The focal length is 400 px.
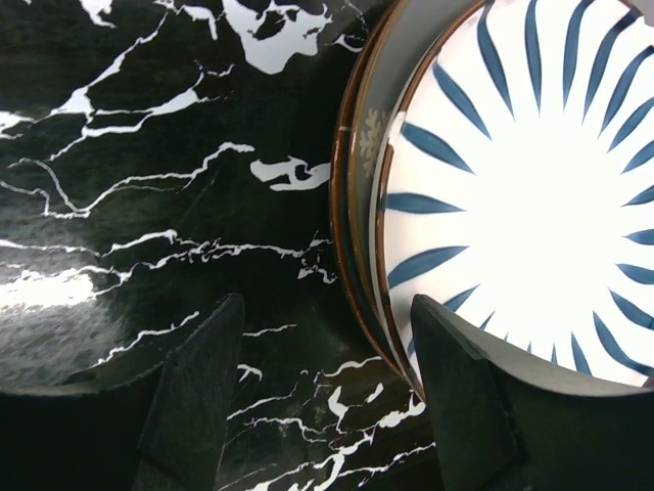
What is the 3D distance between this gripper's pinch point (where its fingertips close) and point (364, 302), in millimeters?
14

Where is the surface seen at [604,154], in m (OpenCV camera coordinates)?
(0.132, -0.046, 0.191)

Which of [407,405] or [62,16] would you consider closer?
[62,16]

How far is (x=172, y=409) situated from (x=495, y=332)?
142mm

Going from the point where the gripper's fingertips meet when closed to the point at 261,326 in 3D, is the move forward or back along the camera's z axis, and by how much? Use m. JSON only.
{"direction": "forward", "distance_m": 0.018}

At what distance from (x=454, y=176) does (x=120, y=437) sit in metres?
0.141

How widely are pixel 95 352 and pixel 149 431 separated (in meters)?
0.089

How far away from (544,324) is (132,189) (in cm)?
18.7

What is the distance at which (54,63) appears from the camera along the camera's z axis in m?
0.126

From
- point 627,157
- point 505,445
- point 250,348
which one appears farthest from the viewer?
point 627,157

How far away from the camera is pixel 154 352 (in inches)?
3.54

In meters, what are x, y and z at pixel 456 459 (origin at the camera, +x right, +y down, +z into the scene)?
(0.030, 0.051, 0.096)

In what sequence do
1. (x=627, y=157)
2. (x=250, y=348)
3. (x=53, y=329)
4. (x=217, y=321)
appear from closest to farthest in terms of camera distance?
1. (x=217, y=321)
2. (x=53, y=329)
3. (x=250, y=348)
4. (x=627, y=157)

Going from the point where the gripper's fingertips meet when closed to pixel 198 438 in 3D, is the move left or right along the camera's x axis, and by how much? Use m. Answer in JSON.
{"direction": "left", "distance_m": 0.031}

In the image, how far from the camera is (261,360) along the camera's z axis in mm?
170

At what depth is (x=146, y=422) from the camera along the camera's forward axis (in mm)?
71

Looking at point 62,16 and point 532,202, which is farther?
point 532,202

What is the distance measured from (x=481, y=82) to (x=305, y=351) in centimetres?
13.4

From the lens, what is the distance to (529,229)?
0.181m

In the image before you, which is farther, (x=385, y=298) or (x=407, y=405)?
(x=407, y=405)

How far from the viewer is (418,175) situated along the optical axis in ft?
0.497

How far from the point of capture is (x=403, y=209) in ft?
0.492

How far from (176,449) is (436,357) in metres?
0.069

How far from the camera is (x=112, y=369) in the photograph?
8.0 cm

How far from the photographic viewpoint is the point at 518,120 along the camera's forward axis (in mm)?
170

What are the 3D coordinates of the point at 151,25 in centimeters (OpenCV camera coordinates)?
(-6.1, -7.7, 13.6)

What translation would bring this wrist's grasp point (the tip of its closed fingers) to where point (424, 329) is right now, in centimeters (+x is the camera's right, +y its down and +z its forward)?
(3.1, 0.6, -2.4)
